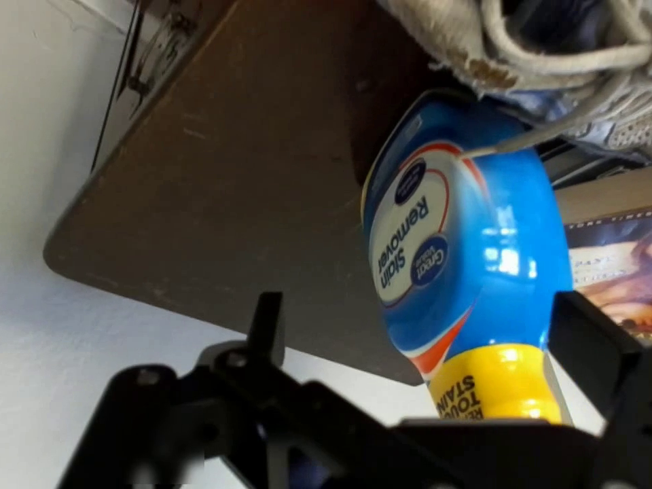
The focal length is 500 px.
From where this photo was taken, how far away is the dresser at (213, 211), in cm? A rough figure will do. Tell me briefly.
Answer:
The range from the camera to the dresser at (213, 211) is 35 cm.
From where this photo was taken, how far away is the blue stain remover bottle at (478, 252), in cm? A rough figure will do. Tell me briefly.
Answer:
The range from the camera to the blue stain remover bottle at (478, 252) is 22 cm.
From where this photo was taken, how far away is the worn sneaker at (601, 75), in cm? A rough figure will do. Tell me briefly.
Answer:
The range from the camera to the worn sneaker at (601, 75) is 16 cm.
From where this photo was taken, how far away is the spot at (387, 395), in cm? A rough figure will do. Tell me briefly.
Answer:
The range from the camera to the spot at (387, 395) is 104 cm.
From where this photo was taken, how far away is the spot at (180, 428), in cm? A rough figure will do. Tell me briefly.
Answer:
The range from the camera to the spot at (180, 428) is 11 cm.
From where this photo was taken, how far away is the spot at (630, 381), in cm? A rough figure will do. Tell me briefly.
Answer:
The range from the camera to the spot at (630, 381) is 10 cm.
